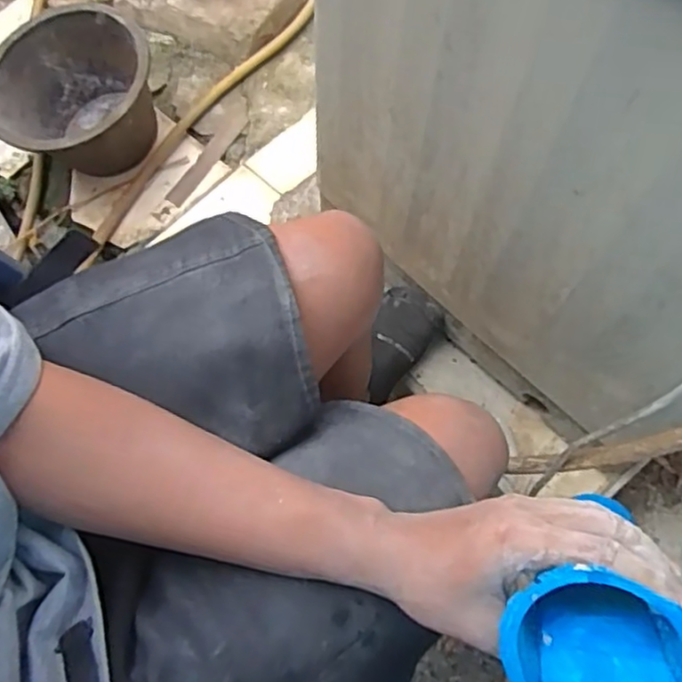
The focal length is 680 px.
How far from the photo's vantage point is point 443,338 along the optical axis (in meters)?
0.938

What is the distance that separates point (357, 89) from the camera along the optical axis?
653 mm

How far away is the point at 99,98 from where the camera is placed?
4.081ft

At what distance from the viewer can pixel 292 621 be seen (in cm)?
40.1

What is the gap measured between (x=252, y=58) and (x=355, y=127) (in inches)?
25.69

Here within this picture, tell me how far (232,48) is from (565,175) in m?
0.916

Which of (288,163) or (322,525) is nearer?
(322,525)

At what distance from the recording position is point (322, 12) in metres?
0.617

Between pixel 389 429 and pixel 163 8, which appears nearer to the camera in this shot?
pixel 389 429

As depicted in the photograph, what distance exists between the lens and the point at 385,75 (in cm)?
59.6

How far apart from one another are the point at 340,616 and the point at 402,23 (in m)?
0.436

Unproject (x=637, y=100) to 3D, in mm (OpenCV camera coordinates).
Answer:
(186, -151, 424)

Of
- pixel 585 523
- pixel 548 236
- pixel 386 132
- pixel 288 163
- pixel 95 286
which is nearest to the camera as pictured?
pixel 585 523

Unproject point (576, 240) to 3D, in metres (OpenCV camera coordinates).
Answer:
(0.195, -0.084, 0.565)

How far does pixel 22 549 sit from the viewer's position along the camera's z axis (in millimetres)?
397

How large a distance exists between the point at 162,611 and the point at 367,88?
1.571 feet

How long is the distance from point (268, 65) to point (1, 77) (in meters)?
0.457

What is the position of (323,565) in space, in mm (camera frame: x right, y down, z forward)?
(-10, 125, 388)

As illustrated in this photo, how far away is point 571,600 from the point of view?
0.394m

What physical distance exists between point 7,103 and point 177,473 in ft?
3.091

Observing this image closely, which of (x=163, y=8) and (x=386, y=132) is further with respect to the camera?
(x=163, y=8)

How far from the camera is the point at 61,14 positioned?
1079 millimetres

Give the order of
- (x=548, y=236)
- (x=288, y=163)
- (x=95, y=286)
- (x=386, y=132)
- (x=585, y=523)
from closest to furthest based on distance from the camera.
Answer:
(x=585, y=523) → (x=95, y=286) → (x=548, y=236) → (x=386, y=132) → (x=288, y=163)
